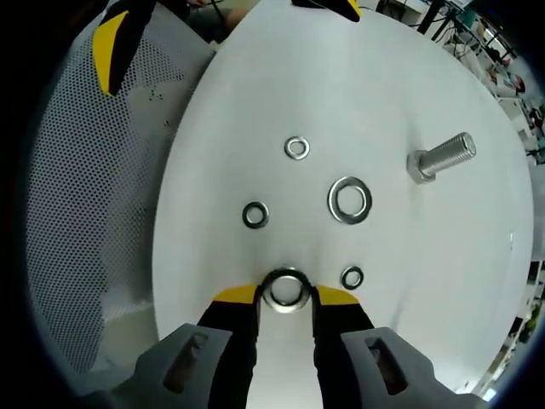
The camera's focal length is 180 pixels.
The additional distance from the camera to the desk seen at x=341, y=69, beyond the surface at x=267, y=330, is 21 mm.
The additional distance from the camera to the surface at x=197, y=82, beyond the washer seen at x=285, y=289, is 29 mm.
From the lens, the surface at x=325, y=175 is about 130 mm away.
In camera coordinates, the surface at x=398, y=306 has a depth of 117 mm.
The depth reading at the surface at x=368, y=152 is 131 mm.
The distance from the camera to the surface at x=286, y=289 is 122 mm.
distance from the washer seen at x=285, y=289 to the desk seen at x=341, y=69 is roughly 215 mm
